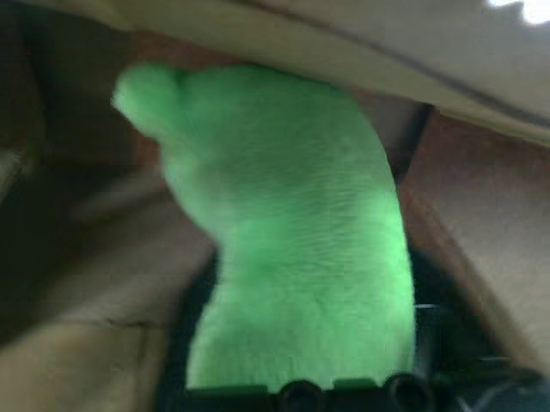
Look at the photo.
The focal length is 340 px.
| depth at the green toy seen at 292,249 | 7 cm |
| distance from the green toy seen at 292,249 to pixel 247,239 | 1 cm |
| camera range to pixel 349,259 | 7 cm |
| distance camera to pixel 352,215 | 7 cm |
